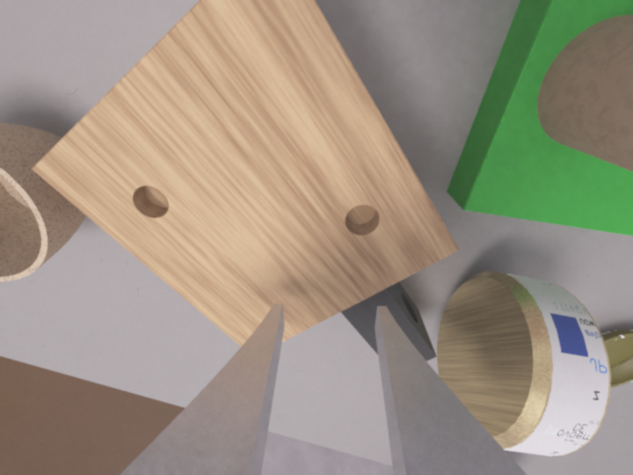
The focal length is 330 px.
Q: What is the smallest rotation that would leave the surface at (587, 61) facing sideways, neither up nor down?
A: 0°.
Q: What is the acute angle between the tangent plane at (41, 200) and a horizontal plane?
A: 89°.
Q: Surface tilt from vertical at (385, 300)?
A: 90°.
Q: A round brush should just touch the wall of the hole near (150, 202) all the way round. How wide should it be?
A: 13 mm.
